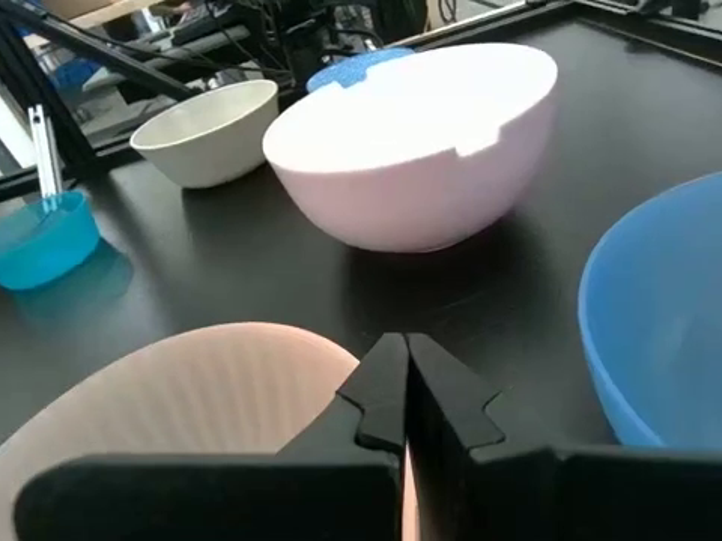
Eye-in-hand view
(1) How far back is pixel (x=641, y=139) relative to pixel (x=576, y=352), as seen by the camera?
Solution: 0.131m more distance.
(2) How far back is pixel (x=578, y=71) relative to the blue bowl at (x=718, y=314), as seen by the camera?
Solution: 0.288m more distance.
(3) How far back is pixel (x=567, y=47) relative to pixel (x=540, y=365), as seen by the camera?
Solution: 0.329m more distance.
